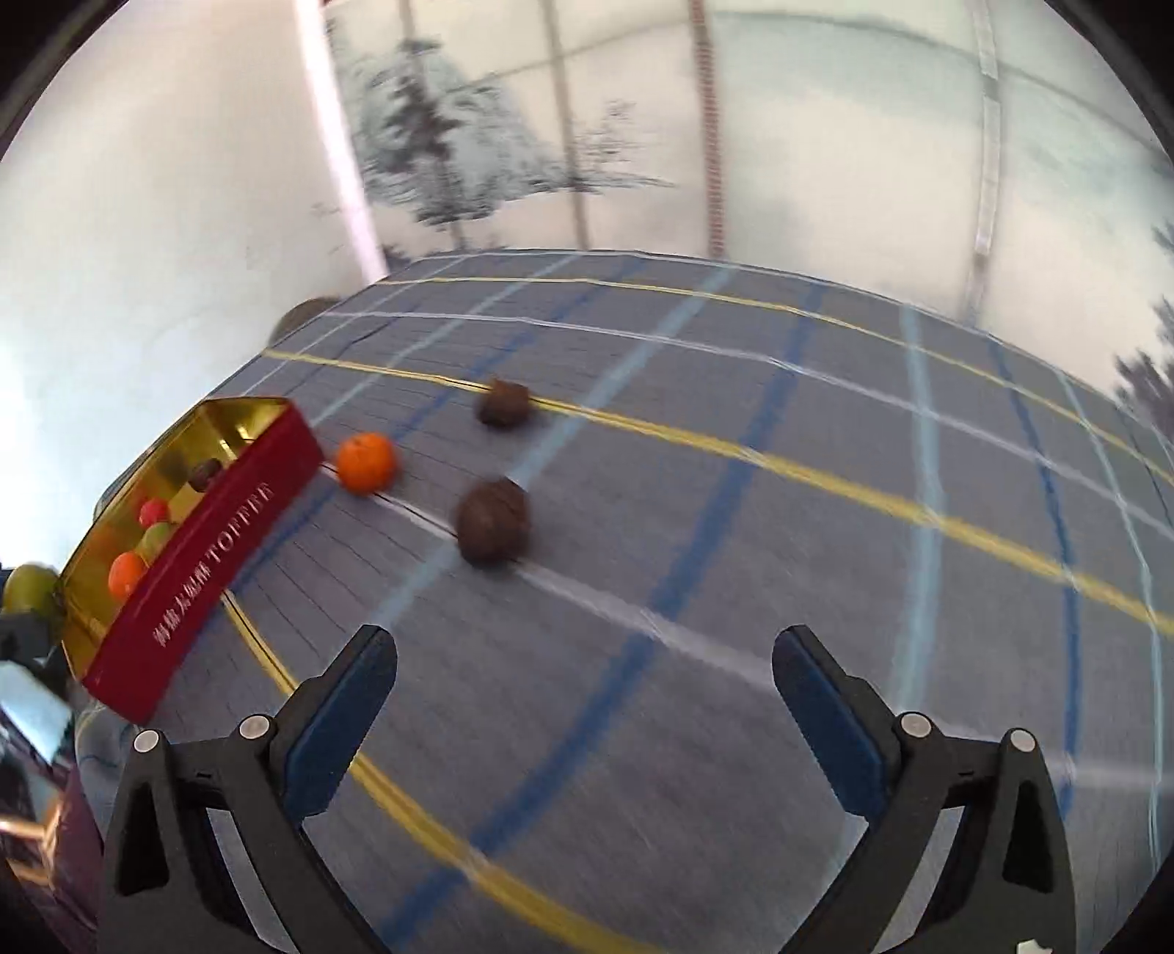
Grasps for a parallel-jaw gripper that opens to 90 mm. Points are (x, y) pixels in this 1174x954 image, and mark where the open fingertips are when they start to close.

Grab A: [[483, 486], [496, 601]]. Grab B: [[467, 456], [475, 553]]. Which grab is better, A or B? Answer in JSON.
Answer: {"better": "A", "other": "finger_hits_object"}

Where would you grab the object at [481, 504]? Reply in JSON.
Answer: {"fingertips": [[439, 559], [554, 511]]}

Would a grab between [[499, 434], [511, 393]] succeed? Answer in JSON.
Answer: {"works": true}

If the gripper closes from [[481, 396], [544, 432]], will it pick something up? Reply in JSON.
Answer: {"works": true}

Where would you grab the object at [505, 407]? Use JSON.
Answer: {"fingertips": [[451, 424], [563, 404]]}

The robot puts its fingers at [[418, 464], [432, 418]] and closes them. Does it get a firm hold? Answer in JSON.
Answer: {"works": false, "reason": "misses"}

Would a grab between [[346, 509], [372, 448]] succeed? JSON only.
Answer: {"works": true}

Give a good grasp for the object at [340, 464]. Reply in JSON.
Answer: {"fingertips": [[330, 498], [410, 448]]}

